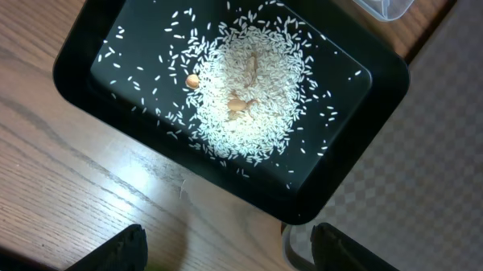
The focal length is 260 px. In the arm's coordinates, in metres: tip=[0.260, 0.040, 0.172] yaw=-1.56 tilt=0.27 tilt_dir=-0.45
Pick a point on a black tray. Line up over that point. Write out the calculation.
Black tray: pixel (369, 92)
Going straight down, the gripper lands at: (205, 140)
Error right in the picture ≈ 0.174 m
Error up in the picture ≈ 0.050 m
Picture right, in the arm's axes = (cos(yaw), sin(yaw)) = (cos(-1.56), sin(-1.56)) = (0.011, -1.000)
Picture up, in the arm's axes = (-sin(yaw), cos(yaw)) = (1.000, 0.011)
Move = error right × picture right + error up × picture up = 0.174 × (0.011, -1.000) + 0.050 × (1.000, 0.011) = (0.052, -0.173) m
New position = tip + move = (0.260, 0.040) + (0.052, -0.173) = (0.312, -0.133) m
Length of the move = √(0.052² + (-0.173)²) = 0.181 m
Lined up before moving (within 0.02 m)? 0.181 ≥ 0.02, so no
